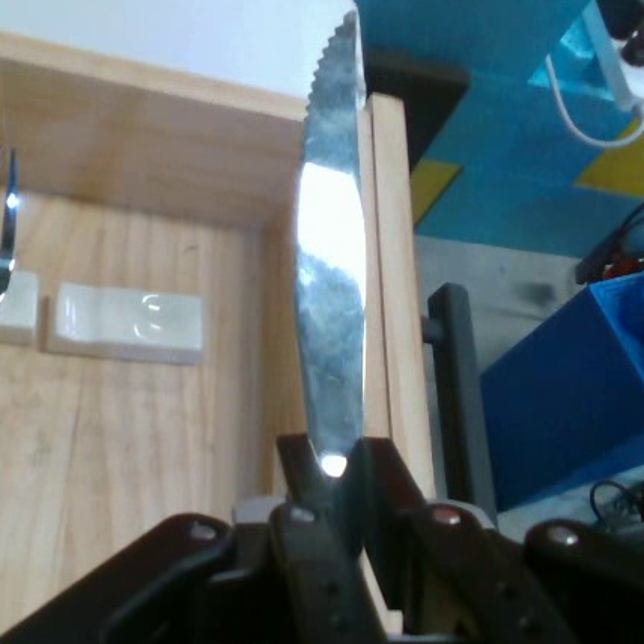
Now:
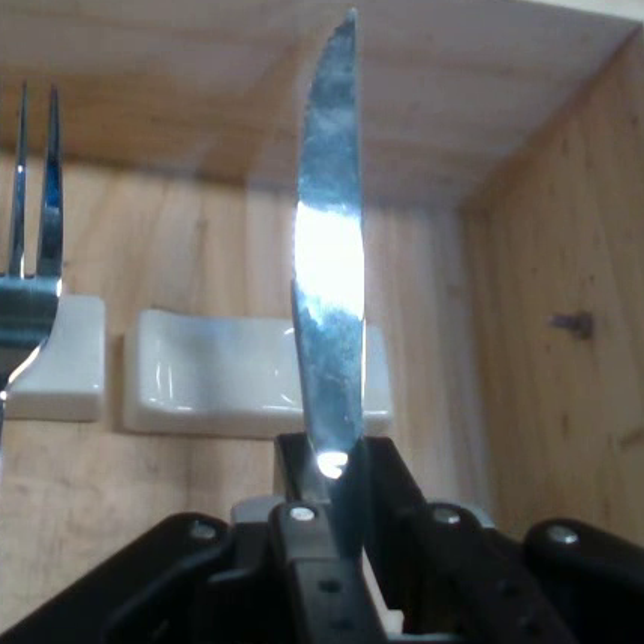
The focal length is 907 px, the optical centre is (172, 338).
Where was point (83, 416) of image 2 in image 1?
[23, 341]
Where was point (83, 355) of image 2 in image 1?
[24, 306]
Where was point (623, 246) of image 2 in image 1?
hidden
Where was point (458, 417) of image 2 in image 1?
[246, 353]
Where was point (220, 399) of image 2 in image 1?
[105, 335]
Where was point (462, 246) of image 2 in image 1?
[263, 252]
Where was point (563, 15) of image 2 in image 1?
[300, 126]
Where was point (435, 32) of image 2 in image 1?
[231, 130]
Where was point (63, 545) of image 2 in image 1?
[9, 411]
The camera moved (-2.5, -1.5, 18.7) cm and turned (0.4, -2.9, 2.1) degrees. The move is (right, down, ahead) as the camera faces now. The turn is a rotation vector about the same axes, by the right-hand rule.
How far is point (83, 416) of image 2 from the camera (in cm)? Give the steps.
Same point in image 1: (23, 341)
Lens distortion: small
With the camera's turn undone = (23, 341) rotated by (-0.4, 2.9, -2.1) degrees = (70, 352)
Disparity in y = 352 - 416 = -64 px
Pixels from centre = 352 - 338 = 14 px
Depth = (focal length * move down - pixels from centre * move ahead) / disparity = (907 * (-1.5) - 14 * 18.7) / (-64) = (-1360.5 - 261.8) / (-64) = -1622.3 / (-64) = 25.3 cm
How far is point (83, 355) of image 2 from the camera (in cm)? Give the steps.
Same point in image 1: (24, 306)
Lens distortion: small
With the camera's turn undone = (24, 306) rotated by (-0.4, 2.9, -2.1) degrees = (70, 317)
Disparity in y = 317 - 355 = -38 px
Pixels from centre = 317 - 338 = -21 px
Depth = (focal length * move down - pixels from centre * move ahead) / disparity = (907 * (-1.5) - (-21) * 18.7) / (-38) = (-1360.5 - (-392.7)) / (-38) = -967.8 / (-38) = 25.5 cm
